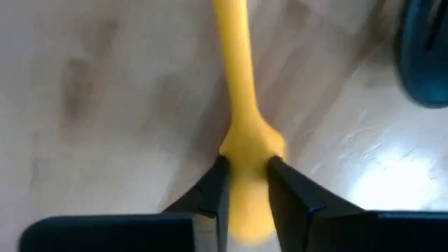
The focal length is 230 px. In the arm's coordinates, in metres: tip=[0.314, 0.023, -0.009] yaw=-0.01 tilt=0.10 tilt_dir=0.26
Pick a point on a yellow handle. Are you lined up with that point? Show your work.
Yellow handle: at (253, 143)
Spot straight below the gripper: (249, 164)
Error right in the image ~ -0.001 m
Error up in the image ~ 0.016 m
Image right, in the arm's axes = (cos(yaw), sin(yaw)) = (cos(-0.01), sin(-0.01)) = (1.000, -0.010)
Image up, in the arm's axes = (-sin(yaw), cos(yaw)) = (0.010, 1.000)
Move = error right * image right + error up * image up = -0.001 * (1.000, -0.010) + 0.016 * (0.010, 1.000) = (-0.001, 0.016) m
Target = tip + move = (0.314, 0.023) + (-0.001, 0.016) = (0.313, 0.039) m
Length of the move = sqrt((-0.001)**2 + 0.016**2) = 0.016 m
Lined up (within 0.02 m)? 0.016 < 0.02, so yes
